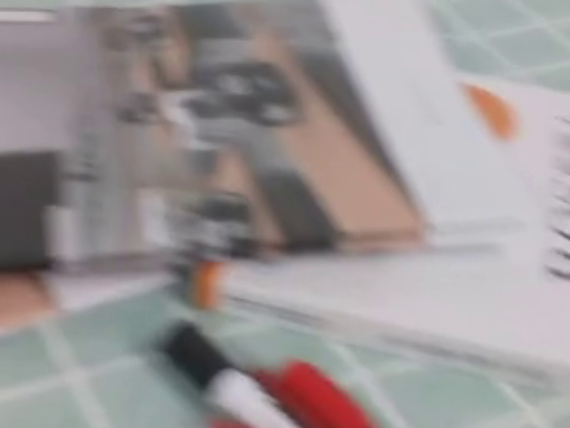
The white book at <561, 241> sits nineteen inches from the camera.
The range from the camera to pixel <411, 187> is eighteen inches.
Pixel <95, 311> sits seventeen inches from the camera.
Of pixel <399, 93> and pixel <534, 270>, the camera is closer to pixel <534, 270>.
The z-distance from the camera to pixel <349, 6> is twenty-four inches.
